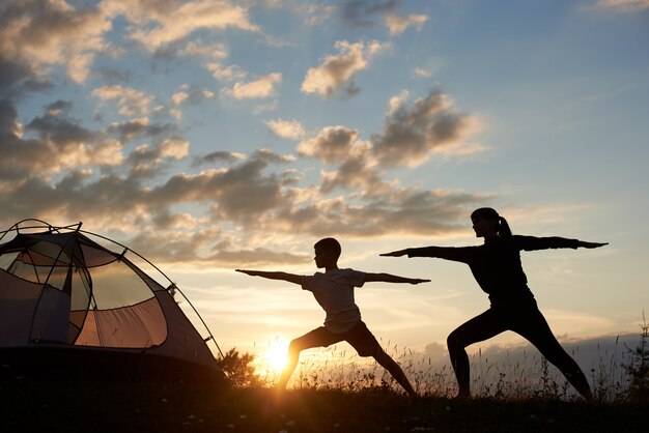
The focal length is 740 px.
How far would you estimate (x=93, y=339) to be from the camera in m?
14.1

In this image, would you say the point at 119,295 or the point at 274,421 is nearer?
the point at 274,421

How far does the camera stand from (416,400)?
34.0 ft

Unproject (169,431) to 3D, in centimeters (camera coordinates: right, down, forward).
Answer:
(-183, 254, 869)

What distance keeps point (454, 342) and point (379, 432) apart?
6.88 feet

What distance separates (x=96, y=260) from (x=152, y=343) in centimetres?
195

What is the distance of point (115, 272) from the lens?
555 inches

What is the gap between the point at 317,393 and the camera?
10906 millimetres

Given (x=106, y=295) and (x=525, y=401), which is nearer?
(x=525, y=401)

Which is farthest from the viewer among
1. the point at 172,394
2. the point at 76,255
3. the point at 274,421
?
the point at 76,255

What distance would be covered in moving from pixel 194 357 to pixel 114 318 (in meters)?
2.16

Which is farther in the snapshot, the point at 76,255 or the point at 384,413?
the point at 76,255

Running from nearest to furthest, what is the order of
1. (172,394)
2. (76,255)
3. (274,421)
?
(274,421)
(172,394)
(76,255)

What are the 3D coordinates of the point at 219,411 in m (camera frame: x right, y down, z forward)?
(-1.40, 2.60, 9.77)

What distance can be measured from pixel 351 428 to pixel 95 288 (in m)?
7.26

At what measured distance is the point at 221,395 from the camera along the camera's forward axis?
10.9 m

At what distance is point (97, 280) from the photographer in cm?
1418

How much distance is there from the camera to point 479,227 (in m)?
10.4

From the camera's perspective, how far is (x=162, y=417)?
9.34 m

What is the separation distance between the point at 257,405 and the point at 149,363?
10.7 feet

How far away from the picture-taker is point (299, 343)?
34.2 ft

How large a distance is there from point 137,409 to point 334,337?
282cm

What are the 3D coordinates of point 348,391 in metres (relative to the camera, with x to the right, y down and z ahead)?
(0.37, 2.62, 11.02)
